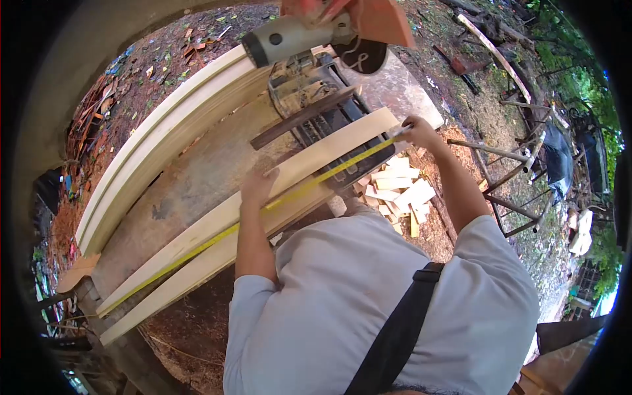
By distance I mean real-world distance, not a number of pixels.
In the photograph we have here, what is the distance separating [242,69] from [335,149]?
0.435 m

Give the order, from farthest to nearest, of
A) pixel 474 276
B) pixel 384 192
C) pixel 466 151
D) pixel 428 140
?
pixel 466 151
pixel 384 192
pixel 428 140
pixel 474 276

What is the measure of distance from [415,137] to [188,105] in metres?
0.719

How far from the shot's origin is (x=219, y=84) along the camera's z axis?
21.31 inches

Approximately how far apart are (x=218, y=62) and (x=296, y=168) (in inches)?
19.35

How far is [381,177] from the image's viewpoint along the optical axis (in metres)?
1.297

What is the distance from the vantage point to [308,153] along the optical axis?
0.592 meters

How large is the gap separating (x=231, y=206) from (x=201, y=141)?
32.4 cm

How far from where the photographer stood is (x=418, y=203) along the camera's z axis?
1362 millimetres

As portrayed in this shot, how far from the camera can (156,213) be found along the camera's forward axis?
1.992 ft

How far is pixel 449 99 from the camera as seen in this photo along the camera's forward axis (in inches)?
60.81

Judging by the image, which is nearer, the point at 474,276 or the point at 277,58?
the point at 474,276

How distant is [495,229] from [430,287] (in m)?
0.198

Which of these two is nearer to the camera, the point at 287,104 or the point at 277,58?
the point at 277,58

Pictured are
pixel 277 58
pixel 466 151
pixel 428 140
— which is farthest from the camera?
pixel 466 151

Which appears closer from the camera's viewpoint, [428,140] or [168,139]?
[428,140]

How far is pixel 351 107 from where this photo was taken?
62.2 centimetres

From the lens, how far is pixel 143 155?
48.8 cm

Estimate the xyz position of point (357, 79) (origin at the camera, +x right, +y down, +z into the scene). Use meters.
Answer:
(0.144, -0.469, 0.681)

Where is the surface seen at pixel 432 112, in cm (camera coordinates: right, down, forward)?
(45.2, -35.4, 67.5)

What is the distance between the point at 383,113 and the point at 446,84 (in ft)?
5.575

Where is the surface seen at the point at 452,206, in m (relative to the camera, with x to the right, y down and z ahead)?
(0.305, 0.016, 0.400)

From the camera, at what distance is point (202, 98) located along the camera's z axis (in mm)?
535
